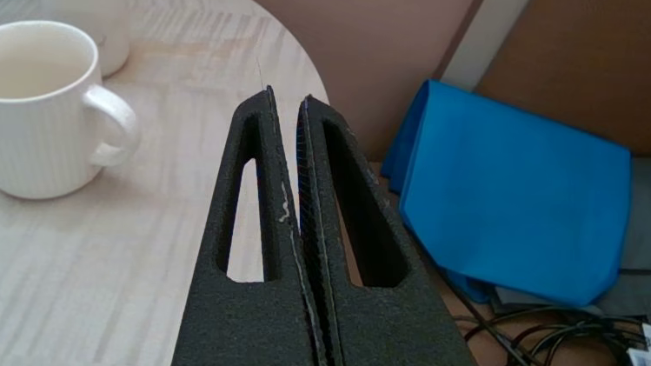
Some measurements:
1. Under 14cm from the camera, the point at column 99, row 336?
No.
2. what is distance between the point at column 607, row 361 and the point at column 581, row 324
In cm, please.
Somewhere around 5.3cm.
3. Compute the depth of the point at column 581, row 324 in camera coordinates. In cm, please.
Close to 69.0cm.
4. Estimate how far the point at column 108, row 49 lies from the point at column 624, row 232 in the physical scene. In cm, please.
Estimated: 62.7cm.
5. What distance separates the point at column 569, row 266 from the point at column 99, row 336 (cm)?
It comes to 56.6cm.
